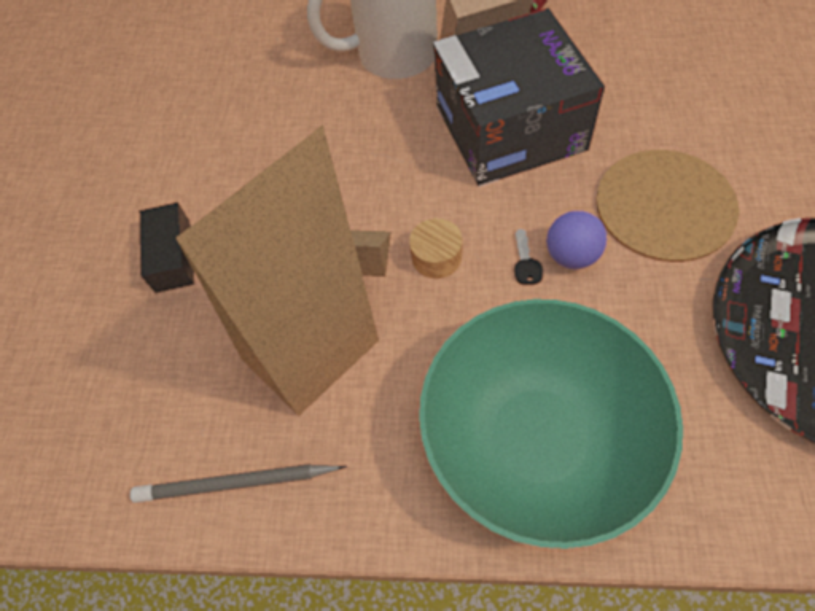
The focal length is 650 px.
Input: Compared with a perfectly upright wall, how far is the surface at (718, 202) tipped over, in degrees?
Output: Around 90 degrees
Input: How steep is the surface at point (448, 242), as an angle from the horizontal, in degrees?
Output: Around 0 degrees
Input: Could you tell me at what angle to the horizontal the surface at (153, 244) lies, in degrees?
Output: Around 0 degrees
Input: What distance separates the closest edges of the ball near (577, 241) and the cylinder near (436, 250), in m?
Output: Around 0.057 meters
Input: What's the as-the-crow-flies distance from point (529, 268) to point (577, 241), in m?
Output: Around 0.042 meters
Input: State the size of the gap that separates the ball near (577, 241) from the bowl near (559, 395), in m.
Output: Around 0.049 meters
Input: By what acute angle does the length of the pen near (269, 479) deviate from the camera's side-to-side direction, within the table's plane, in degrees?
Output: Around 7 degrees
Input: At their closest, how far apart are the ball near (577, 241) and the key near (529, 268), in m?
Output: Around 0.008 meters
